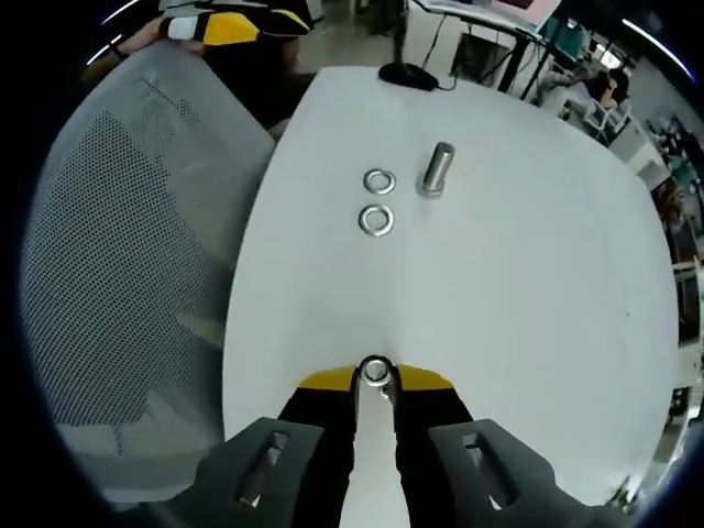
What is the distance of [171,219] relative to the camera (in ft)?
0.521

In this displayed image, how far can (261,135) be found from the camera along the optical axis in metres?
0.253

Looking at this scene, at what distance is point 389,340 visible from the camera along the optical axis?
195 mm

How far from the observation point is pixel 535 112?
343 mm

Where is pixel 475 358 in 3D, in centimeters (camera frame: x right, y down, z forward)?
(10.2, 9.0, 19.0)

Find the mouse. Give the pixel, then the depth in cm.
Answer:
(405, 76), 31.2 cm

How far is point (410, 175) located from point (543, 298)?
0.213 m

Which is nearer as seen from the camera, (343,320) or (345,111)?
(343,320)

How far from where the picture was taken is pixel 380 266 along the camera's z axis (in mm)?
217

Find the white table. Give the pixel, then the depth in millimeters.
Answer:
(528, 287), 212 millimeters

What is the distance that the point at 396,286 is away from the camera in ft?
0.694

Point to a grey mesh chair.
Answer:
[121, 253]

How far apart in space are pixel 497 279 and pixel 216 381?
13.08 inches

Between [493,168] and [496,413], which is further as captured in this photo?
[493,168]

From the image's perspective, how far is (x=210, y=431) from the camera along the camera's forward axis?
178 mm

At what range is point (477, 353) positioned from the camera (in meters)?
0.191

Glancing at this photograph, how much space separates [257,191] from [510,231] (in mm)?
317

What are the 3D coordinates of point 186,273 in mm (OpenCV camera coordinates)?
(-181, 10, 180)

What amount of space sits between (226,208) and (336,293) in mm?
163

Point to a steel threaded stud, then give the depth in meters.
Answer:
[438, 167], 0.204 meters
